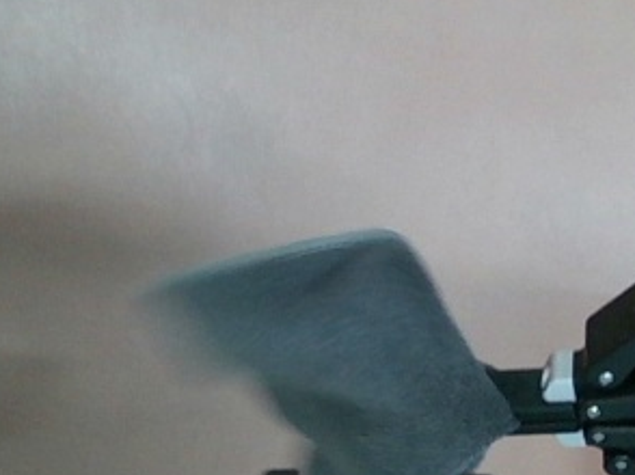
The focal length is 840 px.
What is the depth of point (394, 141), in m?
0.648
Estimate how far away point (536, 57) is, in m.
0.748
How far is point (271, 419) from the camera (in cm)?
60.6
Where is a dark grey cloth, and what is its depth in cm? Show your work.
Location: (335, 322)
Opposite edges: (281, 414), (424, 273)
Apparent size = √((424 − 281)² + (414 − 273)²) = 201 px
Actual size ≈ 6.8 cm
Depth = focal length × actual size ÷ apparent size = 840 × 6.8 ÷ 201 = 28.4 cm
